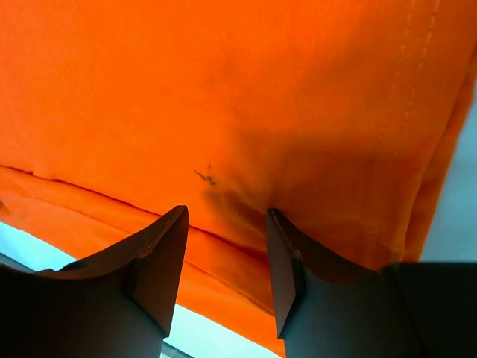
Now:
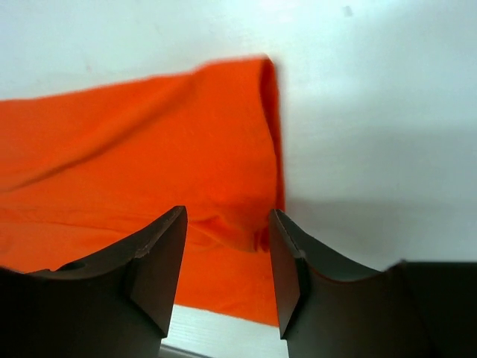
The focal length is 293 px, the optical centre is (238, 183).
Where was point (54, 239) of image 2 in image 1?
hidden
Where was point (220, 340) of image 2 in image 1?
out of view
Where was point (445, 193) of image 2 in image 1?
out of view
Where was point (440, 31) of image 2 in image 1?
out of view
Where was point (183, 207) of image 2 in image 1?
on the gripper
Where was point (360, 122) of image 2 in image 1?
out of view
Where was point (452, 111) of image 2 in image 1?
out of view
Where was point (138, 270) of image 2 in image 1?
on the gripper
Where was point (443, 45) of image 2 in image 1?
out of view
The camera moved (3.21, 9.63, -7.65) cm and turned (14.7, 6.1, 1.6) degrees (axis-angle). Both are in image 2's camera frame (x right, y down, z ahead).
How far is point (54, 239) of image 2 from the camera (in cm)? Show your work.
In image 1: hidden, so can't triangulate
Estimated depth ≈ 32.9 cm
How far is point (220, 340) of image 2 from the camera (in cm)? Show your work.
In image 1: out of view, so can't triangulate
Estimated depth ≈ 29.0 cm
